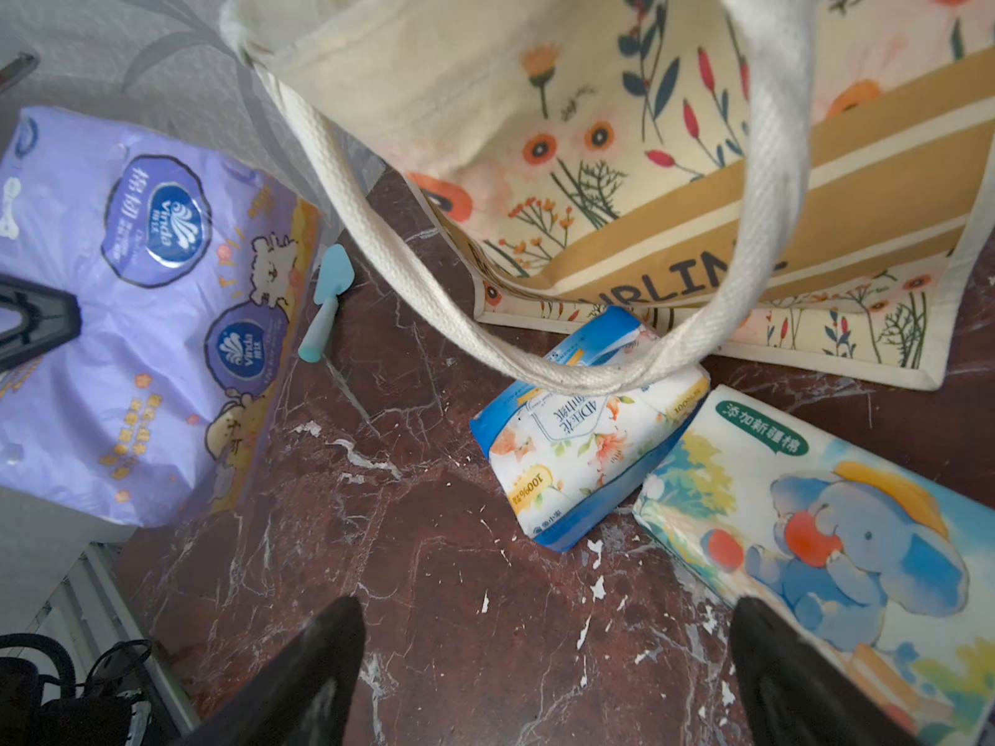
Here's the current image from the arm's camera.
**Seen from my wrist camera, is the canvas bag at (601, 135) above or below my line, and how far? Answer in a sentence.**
According to the wrist camera, the canvas bag at (601, 135) sits relative to the claw's center line at 0.092 m up.

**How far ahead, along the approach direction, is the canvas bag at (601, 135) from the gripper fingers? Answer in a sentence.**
The fingertips would draw even with the canvas bag at (601, 135) after a forward move of 0.108 m.

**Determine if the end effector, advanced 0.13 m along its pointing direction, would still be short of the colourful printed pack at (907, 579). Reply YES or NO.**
NO

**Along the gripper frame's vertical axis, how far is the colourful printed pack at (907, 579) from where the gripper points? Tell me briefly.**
It's 0.052 m down.

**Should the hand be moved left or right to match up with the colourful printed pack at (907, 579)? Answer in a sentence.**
To bring the tool in line with the colourful printed pack at (907, 579), nudge it right.

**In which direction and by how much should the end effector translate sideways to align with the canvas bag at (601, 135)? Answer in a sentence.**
The sideways correction needed to align the end effector with the canvas bag at (601, 135) is 0.019 m to the right.

